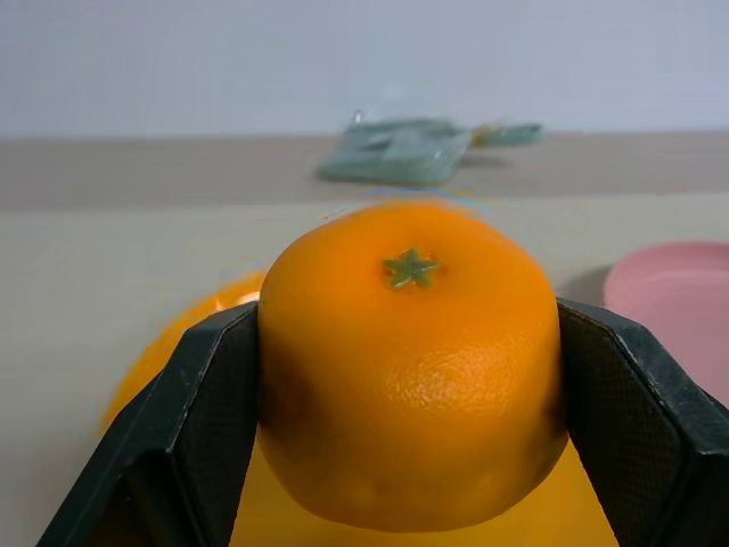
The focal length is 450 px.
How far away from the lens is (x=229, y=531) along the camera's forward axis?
0.074 m

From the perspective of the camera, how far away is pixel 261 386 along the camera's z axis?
3.45 inches

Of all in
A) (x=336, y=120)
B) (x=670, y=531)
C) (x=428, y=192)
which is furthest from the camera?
(x=336, y=120)

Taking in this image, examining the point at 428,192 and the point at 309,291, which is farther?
the point at 428,192

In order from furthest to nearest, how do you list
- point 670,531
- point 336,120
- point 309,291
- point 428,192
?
1. point 336,120
2. point 428,192
3. point 309,291
4. point 670,531

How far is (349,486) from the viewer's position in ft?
0.252

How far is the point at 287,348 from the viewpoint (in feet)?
0.266

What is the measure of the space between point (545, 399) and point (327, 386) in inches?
1.51

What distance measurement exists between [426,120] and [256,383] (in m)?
0.472

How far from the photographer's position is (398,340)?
7.5 cm

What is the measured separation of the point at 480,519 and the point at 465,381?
2.7 centimetres

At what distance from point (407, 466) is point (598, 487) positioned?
0.111ft

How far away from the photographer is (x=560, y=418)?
84 millimetres

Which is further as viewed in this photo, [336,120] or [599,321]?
[336,120]

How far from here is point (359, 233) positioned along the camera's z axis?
0.311ft

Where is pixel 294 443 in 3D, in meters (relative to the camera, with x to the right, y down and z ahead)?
(-0.013, 0.031, 0.082)

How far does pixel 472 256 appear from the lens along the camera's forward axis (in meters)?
0.089

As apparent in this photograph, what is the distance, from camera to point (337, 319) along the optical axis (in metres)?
0.079

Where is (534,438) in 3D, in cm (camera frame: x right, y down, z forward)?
(2.9, 2.8, 7.8)

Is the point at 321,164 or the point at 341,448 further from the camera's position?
the point at 321,164

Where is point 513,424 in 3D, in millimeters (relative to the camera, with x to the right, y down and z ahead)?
(24, 25, 74)

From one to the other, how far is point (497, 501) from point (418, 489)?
1.5 centimetres

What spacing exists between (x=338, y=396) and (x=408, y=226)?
0.132 feet
